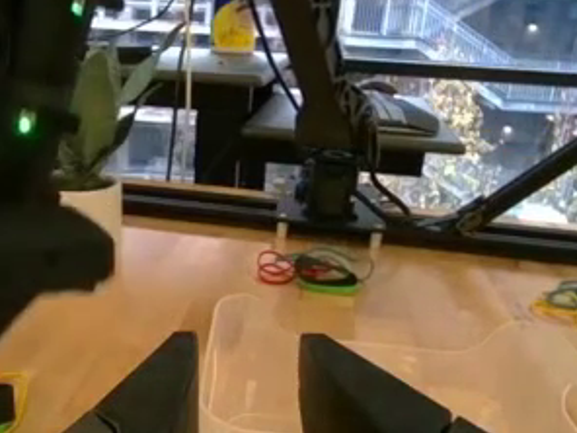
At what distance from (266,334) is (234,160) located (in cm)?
62.5

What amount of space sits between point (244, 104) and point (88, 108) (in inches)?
21.16

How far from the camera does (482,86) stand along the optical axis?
3.03 meters

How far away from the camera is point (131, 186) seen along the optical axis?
82.6 centimetres

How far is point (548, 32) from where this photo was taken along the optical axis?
296.1cm

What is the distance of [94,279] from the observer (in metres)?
0.26

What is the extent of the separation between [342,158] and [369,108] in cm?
6.4

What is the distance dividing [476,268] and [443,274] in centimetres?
5.1

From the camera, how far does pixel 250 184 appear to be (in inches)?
43.60

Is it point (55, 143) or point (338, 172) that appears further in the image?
point (338, 172)

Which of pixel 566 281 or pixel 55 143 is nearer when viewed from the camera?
pixel 55 143

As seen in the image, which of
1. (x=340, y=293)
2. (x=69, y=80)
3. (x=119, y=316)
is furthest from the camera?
(x=340, y=293)

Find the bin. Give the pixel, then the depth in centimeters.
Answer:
(431, 373), 48.4 centimeters

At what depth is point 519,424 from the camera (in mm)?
415

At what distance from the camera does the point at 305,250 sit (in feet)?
2.29

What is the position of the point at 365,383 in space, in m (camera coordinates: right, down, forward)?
(0.010, 0.022, 0.086)

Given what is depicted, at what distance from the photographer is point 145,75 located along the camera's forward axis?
0.59 m

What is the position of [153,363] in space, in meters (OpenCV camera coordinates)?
(-0.020, 0.021, 0.088)
